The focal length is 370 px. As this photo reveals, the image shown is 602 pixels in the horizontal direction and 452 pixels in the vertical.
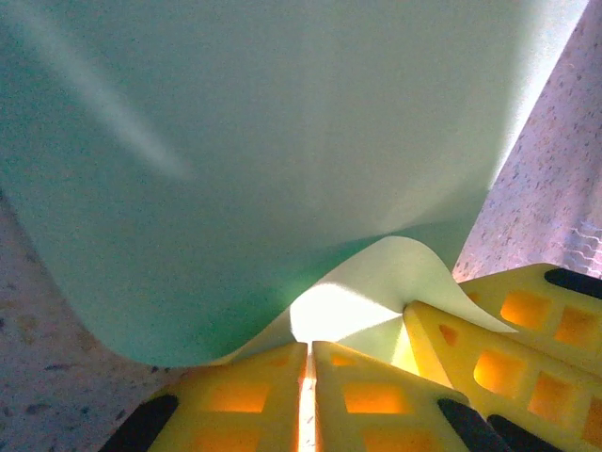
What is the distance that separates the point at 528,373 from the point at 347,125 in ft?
0.241

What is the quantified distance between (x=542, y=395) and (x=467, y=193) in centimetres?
5.6

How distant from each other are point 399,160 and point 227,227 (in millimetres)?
43

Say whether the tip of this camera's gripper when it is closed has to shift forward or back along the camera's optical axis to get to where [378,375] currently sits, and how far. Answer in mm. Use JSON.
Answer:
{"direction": "back", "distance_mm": 21}

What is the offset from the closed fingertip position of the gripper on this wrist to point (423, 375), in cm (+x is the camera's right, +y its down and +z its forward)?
(3.4, 0.9, 1.1)

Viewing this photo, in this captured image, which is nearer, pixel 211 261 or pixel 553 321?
pixel 211 261

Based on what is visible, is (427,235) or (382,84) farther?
(427,235)

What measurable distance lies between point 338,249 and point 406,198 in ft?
0.075

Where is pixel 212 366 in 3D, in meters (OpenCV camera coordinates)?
(-0.018, 0.029, 0.075)

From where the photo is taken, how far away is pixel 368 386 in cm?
7.1

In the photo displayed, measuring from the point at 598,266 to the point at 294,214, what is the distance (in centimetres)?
39.4

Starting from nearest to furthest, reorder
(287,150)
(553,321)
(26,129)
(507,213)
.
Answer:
(26,129)
(287,150)
(553,321)
(507,213)

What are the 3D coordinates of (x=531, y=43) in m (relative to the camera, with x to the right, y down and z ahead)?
(0.061, -0.048, 0.096)

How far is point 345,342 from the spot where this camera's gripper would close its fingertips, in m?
0.015

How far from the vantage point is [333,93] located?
0.063 m

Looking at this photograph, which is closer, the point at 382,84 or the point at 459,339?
the point at 382,84

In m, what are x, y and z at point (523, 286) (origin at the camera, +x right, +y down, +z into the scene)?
(0.063, 0.017, 0.103)

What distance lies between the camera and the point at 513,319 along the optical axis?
10.4cm

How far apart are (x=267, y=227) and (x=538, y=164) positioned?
121 millimetres

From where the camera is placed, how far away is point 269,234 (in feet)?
0.225

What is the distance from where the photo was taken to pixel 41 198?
0.143 ft

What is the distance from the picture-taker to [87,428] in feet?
0.204

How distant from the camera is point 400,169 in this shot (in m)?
0.084

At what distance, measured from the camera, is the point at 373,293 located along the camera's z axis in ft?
0.329

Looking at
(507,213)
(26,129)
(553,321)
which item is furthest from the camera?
(507,213)

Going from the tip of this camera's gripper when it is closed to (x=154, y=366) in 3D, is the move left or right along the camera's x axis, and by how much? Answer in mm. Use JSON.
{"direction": "left", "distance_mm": 28}

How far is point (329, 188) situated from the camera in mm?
73
